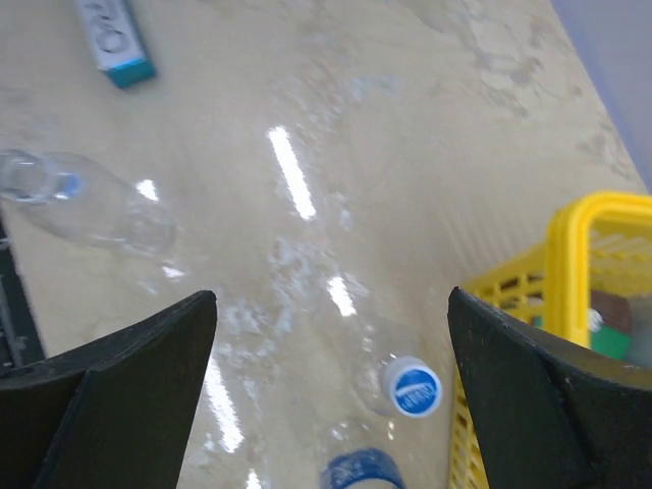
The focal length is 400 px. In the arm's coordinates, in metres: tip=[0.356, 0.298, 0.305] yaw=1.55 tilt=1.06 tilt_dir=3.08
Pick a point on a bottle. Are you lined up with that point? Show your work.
Bottle: at (68, 196)
Where the gripper would land, going straight down: (311, 316)
Offset right in the image: about -0.170 m
Offset up in the image: about 0.075 m
Image right, in the arm's axes = (cos(yaw), sin(yaw)) = (cos(1.55), sin(1.55)) = (0.021, 1.000)
Image up, in the arm's axes = (-sin(yaw), cos(yaw)) = (-1.000, 0.021)
Move = offset right * image right + offset up * image up = -0.170 * (0.021, 1.000) + 0.075 * (-1.000, 0.021) = (-0.079, -0.168) m
Target = tip + move = (0.356, 0.298) + (-0.079, -0.168) = (0.277, 0.130) m
Distance to move = sqrt((-0.079)^2 + (-0.168)^2) = 0.186 m
Lined up (within 0.02 m)? 0.186 >= 0.02, so no
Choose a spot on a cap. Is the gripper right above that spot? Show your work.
Cap: at (413, 387)
Where the gripper would land, going straight down: (311, 316)
Offset right in the image: about 0.054 m
Offset up in the image: about -0.044 m
Image right, in the arm's axes = (cos(yaw), sin(yaw)) = (cos(1.55), sin(1.55)) = (0.021, 1.000)
Image up, in the arm's axes = (-sin(yaw), cos(yaw)) = (-1.000, 0.021)
Move = offset right * image right + offset up * image up = 0.054 * (0.021, 1.000) + (-0.044) * (-1.000, 0.021) = (0.045, 0.053) m
Target = tip + move = (0.356, 0.298) + (0.045, 0.053) = (0.401, 0.351) m
Distance to move = sqrt(0.045^2 + 0.053^2) = 0.070 m
Lined up (within 0.02 m)? 0.070 >= 0.02, so no
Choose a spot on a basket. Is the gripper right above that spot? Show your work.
Basket: at (601, 239)
Where the gripper would land, going straight down: (311, 316)
Offset right in the image: about 0.183 m
Offset up in the image: about 0.046 m
Image right, in the arm's axes = (cos(yaw), sin(yaw)) = (cos(1.55), sin(1.55)) = (0.021, 1.000)
Image up, in the arm's axes = (-sin(yaw), cos(yaw)) = (-1.000, 0.021)
Move = offset right * image right + offset up * image up = 0.183 * (0.021, 1.000) + 0.046 * (-1.000, 0.021) = (-0.042, 0.184) m
Target = tip + move = (0.356, 0.298) + (-0.042, 0.184) = (0.314, 0.482) m
Distance to move = sqrt((-0.042)^2 + 0.184^2) = 0.189 m
Lined up (within 0.02 m)? 0.189 >= 0.02, so no
